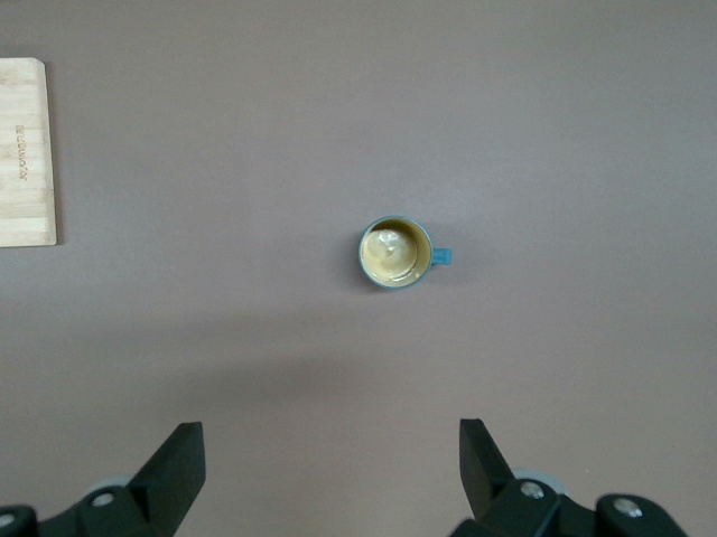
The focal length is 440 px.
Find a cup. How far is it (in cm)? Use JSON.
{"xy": [397, 252], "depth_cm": 56.5}
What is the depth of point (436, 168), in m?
0.561
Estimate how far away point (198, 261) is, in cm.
56.6
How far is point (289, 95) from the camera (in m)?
0.557
